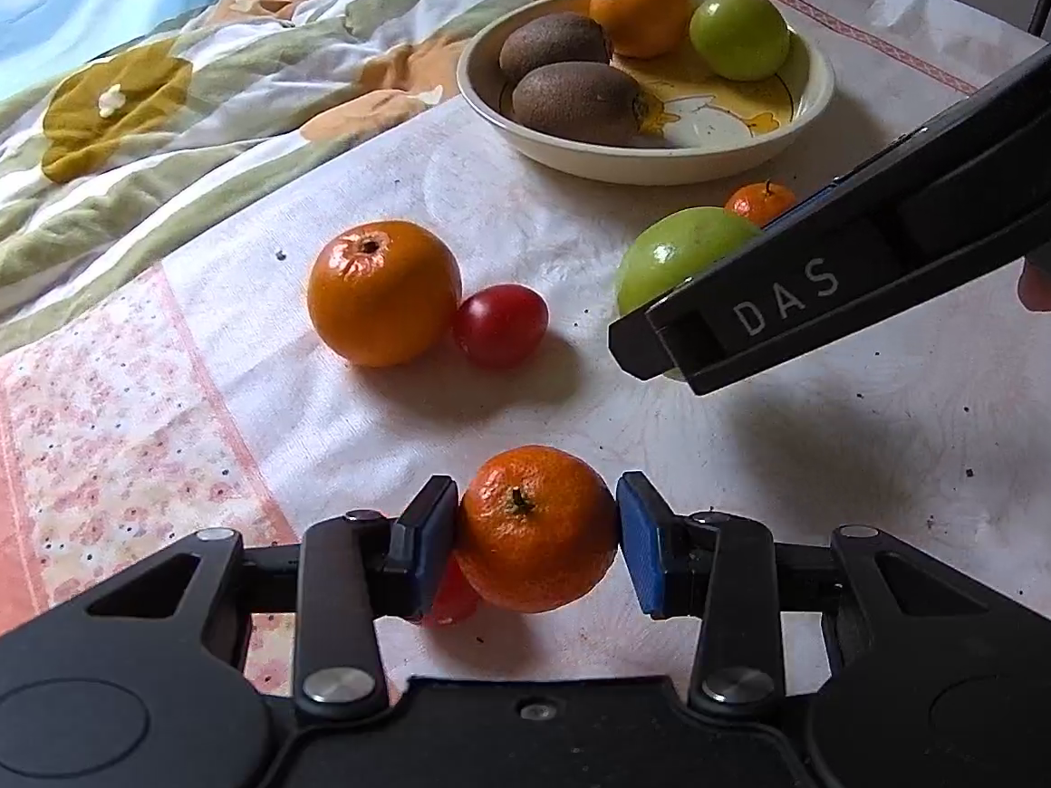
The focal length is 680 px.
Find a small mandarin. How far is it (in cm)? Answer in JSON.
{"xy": [536, 529], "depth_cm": 13.1}
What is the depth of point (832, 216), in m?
0.087
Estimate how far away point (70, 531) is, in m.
0.211
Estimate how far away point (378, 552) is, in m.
0.104
